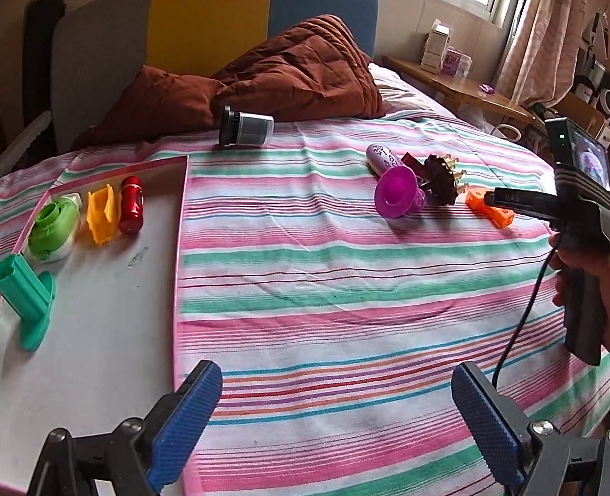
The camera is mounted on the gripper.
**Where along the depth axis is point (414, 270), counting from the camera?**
Approximately 250 millimetres.

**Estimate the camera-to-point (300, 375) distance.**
Approximately 171 millimetres.

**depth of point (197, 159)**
Approximately 344 millimetres.

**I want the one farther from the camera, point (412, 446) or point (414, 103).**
Point (414, 103).

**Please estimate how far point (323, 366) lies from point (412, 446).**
Approximately 76 millimetres.

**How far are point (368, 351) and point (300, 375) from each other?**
Approximately 50 millimetres.

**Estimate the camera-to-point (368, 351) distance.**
Approximately 189 millimetres.

